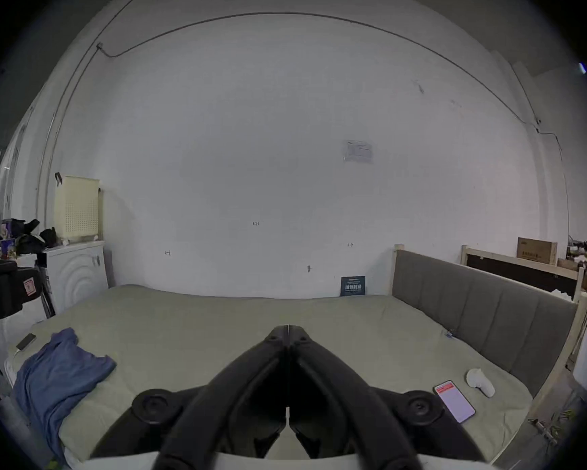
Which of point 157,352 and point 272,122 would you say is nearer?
point 157,352

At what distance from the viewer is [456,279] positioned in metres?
0.613

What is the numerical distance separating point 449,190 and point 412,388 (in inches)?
61.32

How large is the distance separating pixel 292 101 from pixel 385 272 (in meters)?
1.368

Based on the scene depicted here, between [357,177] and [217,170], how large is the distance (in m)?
0.919

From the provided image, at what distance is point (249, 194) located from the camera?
46.04 inches

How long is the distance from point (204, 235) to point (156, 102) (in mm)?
1237

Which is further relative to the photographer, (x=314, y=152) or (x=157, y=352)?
(x=314, y=152)

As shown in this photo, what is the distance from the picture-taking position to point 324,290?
1228 millimetres

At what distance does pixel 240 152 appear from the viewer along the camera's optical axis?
1150 millimetres

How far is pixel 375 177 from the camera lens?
3.967ft

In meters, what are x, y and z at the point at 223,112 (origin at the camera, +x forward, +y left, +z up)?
(1.123, 0.489, 0.868)

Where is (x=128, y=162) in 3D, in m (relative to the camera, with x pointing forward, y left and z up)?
(1.090, 1.308, 0.598)

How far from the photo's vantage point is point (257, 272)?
1.196 meters

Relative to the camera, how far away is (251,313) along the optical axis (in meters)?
0.933

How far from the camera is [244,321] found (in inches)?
32.81

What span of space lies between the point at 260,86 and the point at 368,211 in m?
1.185

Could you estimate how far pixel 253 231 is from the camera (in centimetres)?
118.3

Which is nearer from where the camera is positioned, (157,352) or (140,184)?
(157,352)

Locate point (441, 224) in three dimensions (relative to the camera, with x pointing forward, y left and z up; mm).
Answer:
(1267, -1209, 99)

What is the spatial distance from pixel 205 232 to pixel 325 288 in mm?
864
